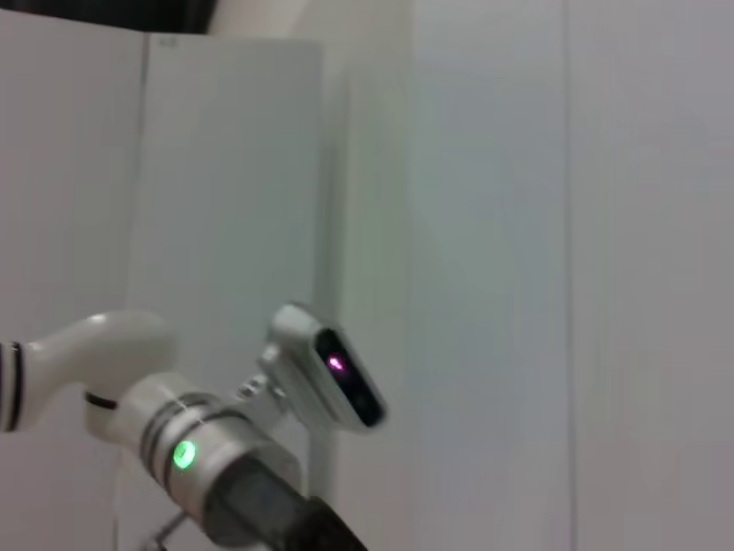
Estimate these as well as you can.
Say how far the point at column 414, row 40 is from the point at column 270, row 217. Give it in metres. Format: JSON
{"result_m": 0.6}
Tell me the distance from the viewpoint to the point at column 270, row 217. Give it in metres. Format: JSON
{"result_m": 1.5}
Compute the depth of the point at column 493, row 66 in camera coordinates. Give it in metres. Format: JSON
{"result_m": 0.8}
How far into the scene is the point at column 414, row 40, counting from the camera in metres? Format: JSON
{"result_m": 1.0}
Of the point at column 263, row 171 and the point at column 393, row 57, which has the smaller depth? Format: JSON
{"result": "point at column 393, row 57"}
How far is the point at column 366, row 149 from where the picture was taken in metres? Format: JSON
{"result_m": 1.3}
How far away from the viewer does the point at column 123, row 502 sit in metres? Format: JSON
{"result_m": 1.4}
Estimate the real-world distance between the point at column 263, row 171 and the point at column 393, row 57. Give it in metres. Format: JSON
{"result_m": 0.5}
